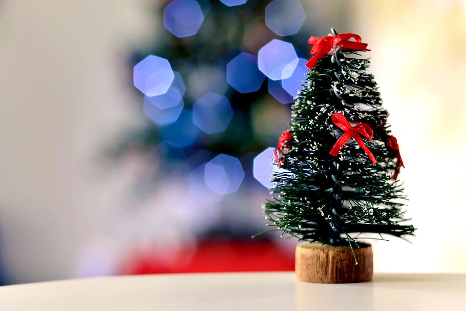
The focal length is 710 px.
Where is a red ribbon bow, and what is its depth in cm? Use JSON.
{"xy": [333, 44], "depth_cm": 32.5}
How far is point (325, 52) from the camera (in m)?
0.326
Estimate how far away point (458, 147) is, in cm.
41.0
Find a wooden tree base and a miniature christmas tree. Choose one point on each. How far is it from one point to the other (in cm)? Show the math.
Wooden tree base: at (333, 263), depth ≈ 31.7 cm
Miniature christmas tree: at (338, 153), depth ≈ 31.9 cm
Gap in the image plane ≈ 4.9 cm
Depth gap = 31.9 - 31.7 = 0.2 cm
Total distance = √(gap in the image plane² + depth gap²) = √(4.9² + 0.2²) = 4.9 cm
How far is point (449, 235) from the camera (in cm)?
41.8
